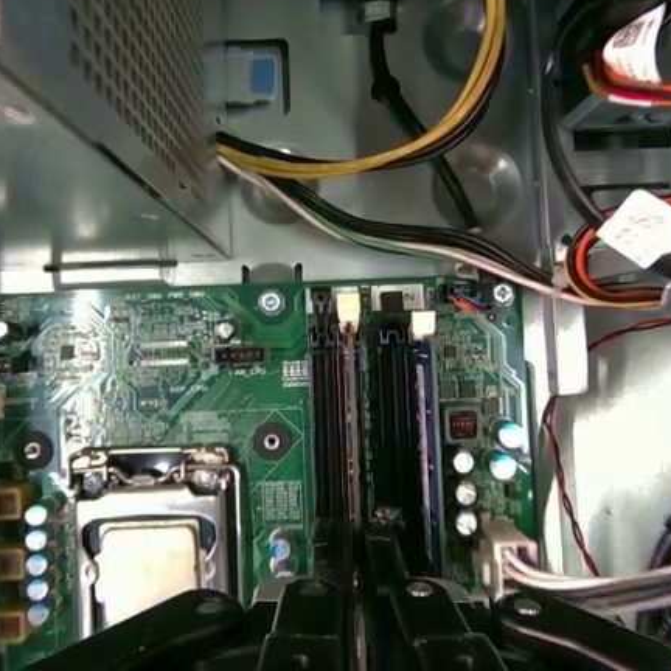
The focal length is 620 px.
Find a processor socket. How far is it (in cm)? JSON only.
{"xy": [157, 511], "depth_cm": 18.7}
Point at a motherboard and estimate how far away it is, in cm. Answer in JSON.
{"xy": [44, 465], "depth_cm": 19.2}
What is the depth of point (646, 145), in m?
0.202
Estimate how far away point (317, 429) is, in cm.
18.3
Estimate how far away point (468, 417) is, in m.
0.187
